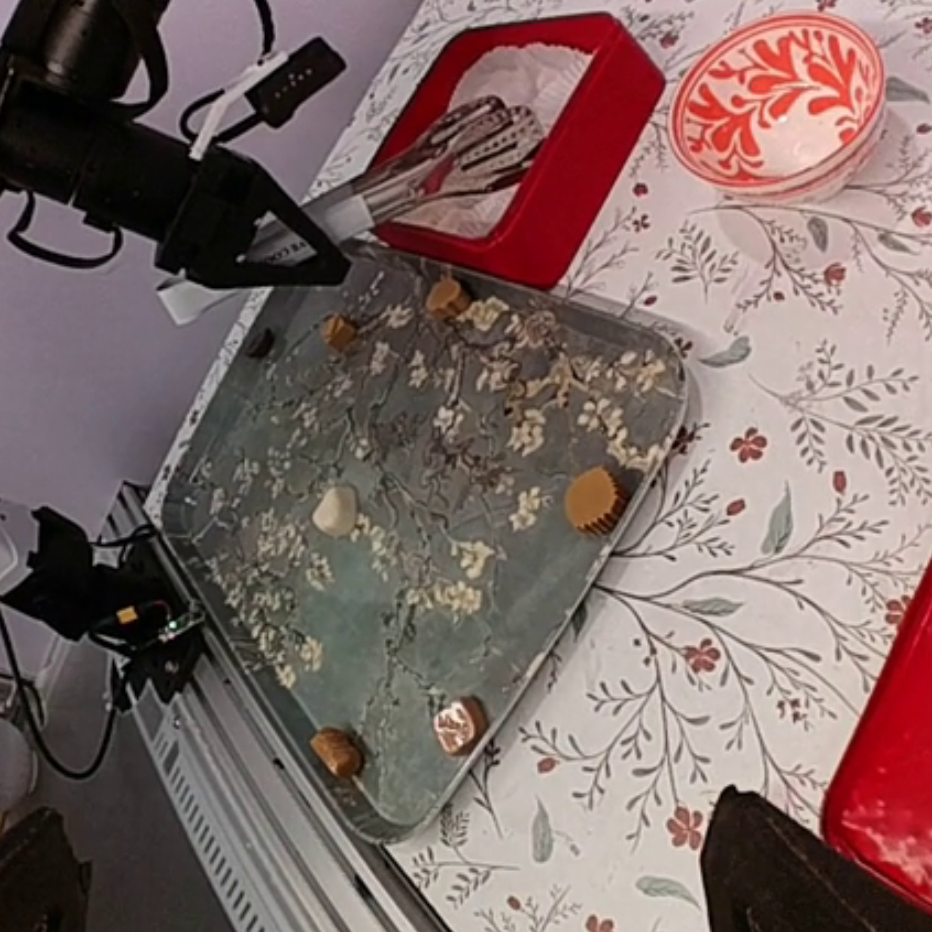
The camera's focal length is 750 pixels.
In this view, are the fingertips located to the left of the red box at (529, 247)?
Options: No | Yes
Yes
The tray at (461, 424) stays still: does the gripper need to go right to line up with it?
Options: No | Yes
Yes
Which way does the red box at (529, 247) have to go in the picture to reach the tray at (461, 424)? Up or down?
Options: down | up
down
